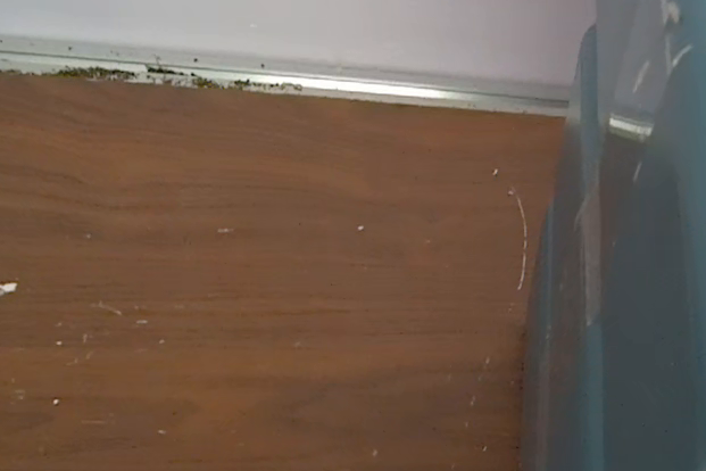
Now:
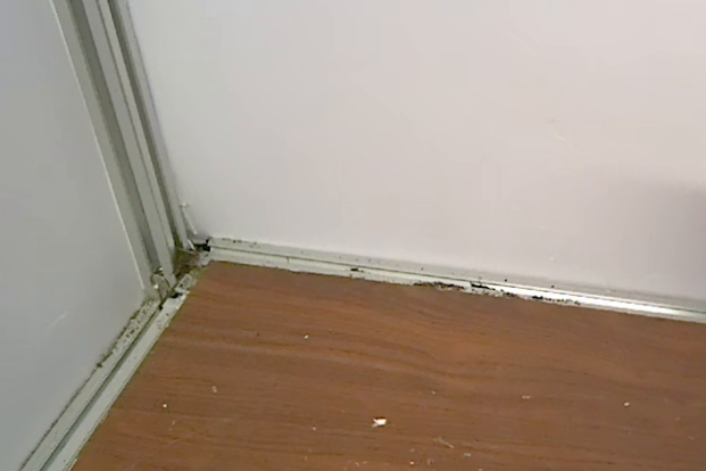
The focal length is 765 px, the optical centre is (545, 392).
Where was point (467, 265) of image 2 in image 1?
[137, 41]
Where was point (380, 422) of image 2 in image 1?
[7, 288]
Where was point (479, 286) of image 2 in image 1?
[157, 70]
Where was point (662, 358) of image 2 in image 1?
[409, 162]
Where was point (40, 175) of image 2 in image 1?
out of view
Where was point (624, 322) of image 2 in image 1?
[360, 115]
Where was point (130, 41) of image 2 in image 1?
out of view
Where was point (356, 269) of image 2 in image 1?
out of view
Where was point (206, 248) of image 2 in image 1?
out of view
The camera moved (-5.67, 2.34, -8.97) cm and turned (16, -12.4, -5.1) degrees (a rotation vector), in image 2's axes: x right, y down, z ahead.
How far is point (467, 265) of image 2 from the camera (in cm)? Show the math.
Same point in image 1: (137, 41)
Lens distortion: small, but non-square pixels can throw off triangulation
Depth ≈ 60.3 cm
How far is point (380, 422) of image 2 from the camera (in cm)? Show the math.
Same point in image 1: (7, 288)
Lens distortion: small
With the camera's turn undone = (7, 288) rotated by (-16, 12.4, 5.1) degrees = (228, 468)
Parallax in x = 228 - 380 = -152 px
Pixels from centre = 228 - 545 = -317 px
Depth = (focal length * move right - pixels from centre * move ahead) / parallax = (765 * (-5.67) - (-317) * (-8.97)) / (-152) = (-4337.55 - 2843.49) / (-152) = -7181.04 / (-152) = 47.2 cm
